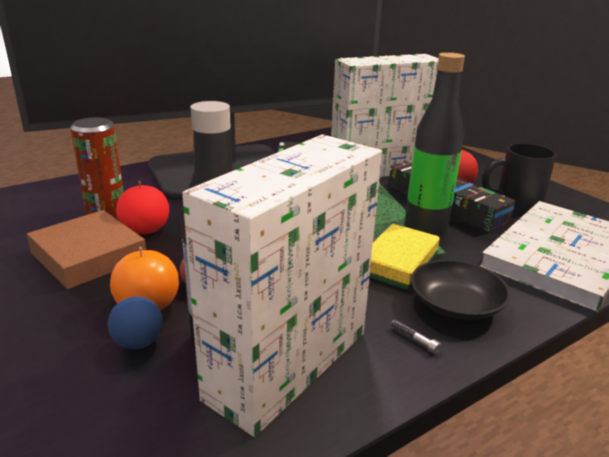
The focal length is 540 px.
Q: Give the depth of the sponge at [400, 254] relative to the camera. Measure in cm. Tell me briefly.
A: Approximately 63.7 centimetres.
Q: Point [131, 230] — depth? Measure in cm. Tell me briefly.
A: Close to 66.4 centimetres.
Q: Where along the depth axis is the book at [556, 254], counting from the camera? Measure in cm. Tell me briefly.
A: Approximately 65.6 centimetres.
